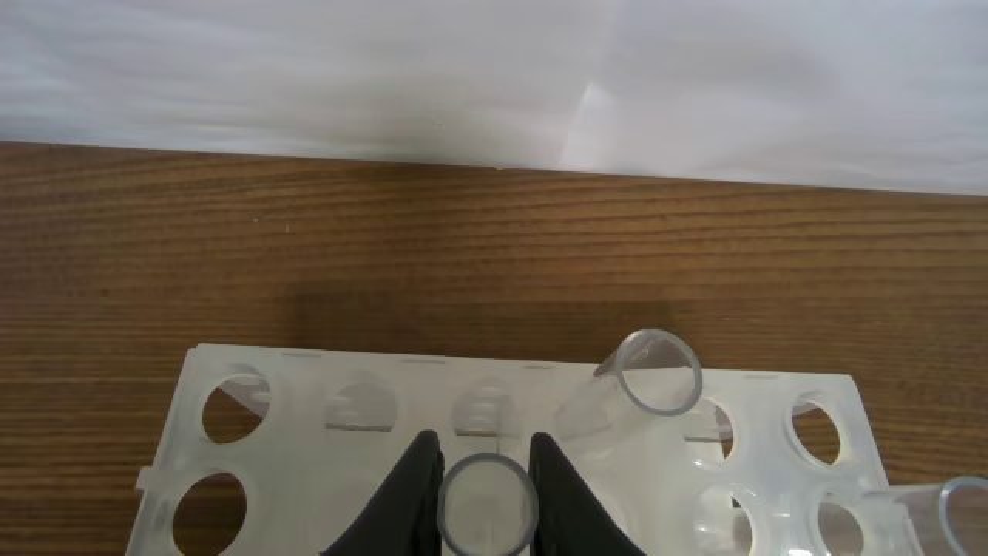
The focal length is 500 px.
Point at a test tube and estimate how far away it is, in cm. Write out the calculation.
Location: (488, 501)
Endpoints: (439, 504), (536, 504)
Span in pixels = 536 - 439 = 97 px
Actual span ≈ 1.6 cm
Distance from the camera = focal length * actual span / span in pixels = 500 * 1.6 / 97 = 8.2 cm
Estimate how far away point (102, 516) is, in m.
0.187
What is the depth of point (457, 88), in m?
0.234
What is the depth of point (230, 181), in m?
0.262
